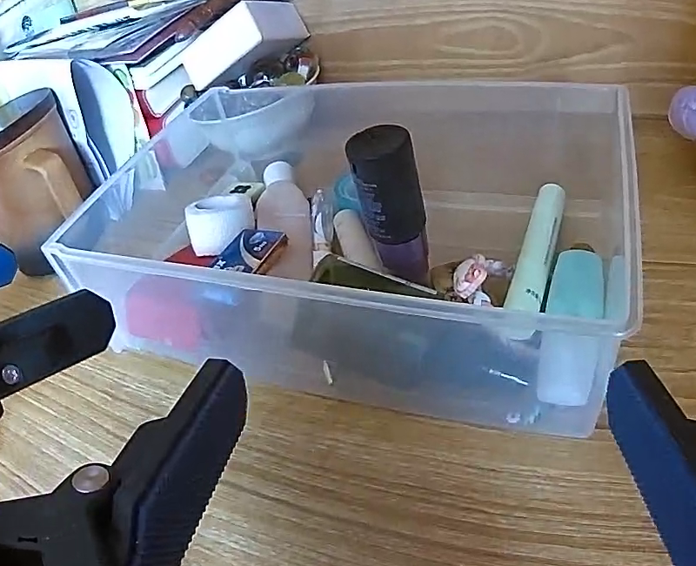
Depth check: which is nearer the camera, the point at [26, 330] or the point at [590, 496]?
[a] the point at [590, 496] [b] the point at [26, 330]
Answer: [b] the point at [26, 330]
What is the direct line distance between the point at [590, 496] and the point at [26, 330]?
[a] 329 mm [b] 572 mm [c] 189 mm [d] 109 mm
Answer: [c] 189 mm
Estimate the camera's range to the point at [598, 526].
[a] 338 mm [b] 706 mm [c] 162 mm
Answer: [c] 162 mm
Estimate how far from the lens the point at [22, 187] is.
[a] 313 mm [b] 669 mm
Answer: [a] 313 mm
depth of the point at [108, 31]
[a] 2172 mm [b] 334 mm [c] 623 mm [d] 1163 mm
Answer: [b] 334 mm
